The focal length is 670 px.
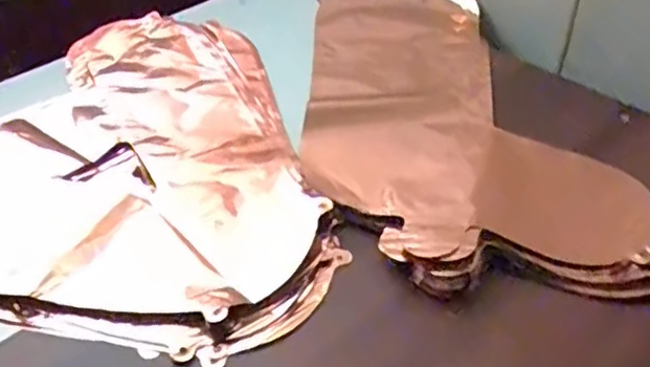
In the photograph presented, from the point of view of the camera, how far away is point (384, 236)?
0.457 metres

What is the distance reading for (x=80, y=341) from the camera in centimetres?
39.4

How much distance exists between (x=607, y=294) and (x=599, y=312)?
0.067 feet

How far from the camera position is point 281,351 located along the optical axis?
40.1 centimetres

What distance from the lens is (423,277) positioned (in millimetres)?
432

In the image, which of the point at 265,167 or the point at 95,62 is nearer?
the point at 265,167

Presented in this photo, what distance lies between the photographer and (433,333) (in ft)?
1.334

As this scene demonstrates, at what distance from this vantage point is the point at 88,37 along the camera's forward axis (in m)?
0.667

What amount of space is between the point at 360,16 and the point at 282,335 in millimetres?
430

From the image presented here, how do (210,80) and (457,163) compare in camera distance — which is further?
(210,80)

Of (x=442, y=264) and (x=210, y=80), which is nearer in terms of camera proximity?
(x=442, y=264)

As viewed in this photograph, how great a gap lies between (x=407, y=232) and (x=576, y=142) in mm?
204

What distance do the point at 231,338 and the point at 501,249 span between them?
180mm

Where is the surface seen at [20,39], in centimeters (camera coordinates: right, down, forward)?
(-26.6, -12.6, 57.8)

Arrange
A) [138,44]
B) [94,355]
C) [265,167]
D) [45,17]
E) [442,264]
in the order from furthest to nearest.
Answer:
[138,44], [45,17], [265,167], [442,264], [94,355]

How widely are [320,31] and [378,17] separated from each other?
0.077 m

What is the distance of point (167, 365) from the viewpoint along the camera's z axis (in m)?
0.390

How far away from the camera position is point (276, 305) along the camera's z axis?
1.384 ft

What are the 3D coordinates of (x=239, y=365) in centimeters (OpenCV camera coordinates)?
(-5.0, 10.6, 39.3)

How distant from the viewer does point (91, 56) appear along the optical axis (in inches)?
24.90

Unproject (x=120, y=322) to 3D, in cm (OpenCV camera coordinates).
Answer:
(-12.2, 8.3, 40.1)

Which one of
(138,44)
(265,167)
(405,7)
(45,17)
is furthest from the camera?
(405,7)
